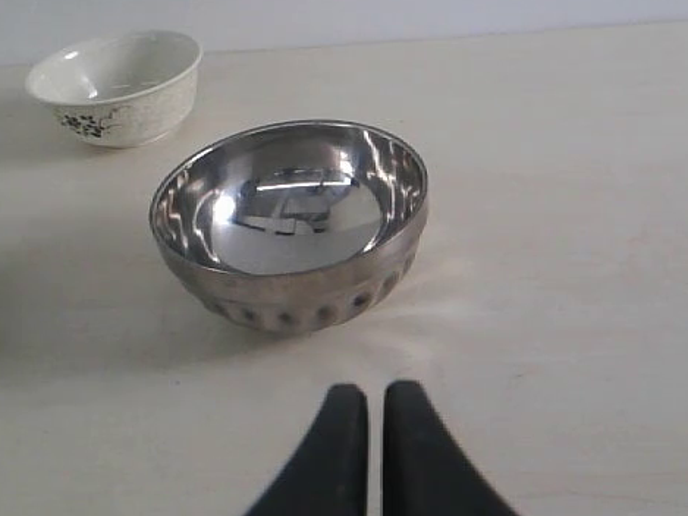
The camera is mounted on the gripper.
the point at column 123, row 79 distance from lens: 57.1 centimetres
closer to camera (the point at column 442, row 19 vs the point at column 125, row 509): the point at column 125, row 509
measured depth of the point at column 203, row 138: 54.5 centimetres
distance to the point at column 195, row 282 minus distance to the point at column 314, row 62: -31.6 centimetres
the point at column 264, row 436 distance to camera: 32.3 centimetres
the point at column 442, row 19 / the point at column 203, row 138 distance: 24.8 centimetres
